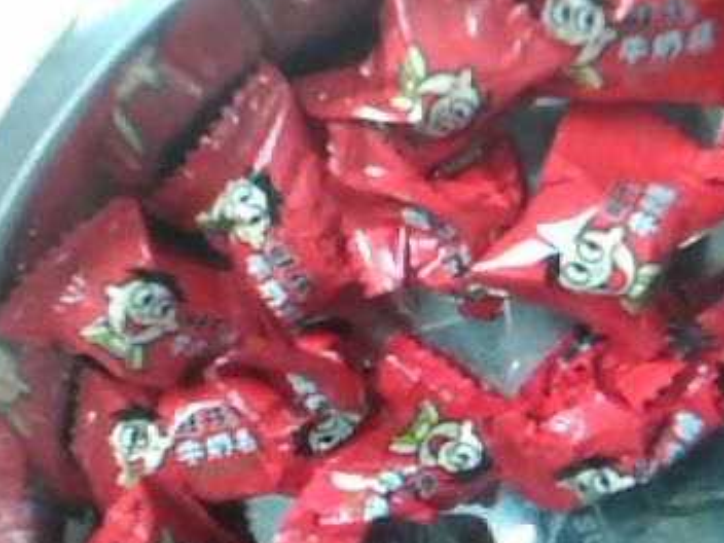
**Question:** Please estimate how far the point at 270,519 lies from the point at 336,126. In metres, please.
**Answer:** Looks like 0.073m.

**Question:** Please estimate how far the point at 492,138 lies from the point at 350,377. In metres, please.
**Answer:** Looks like 0.043m.

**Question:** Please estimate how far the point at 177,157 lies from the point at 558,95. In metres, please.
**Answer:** Looks like 0.058m.

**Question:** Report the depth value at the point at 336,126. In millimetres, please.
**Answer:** Approximately 143mm.

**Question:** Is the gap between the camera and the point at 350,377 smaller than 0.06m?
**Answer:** no

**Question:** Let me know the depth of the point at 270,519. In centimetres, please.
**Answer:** About 17.7cm from the camera.

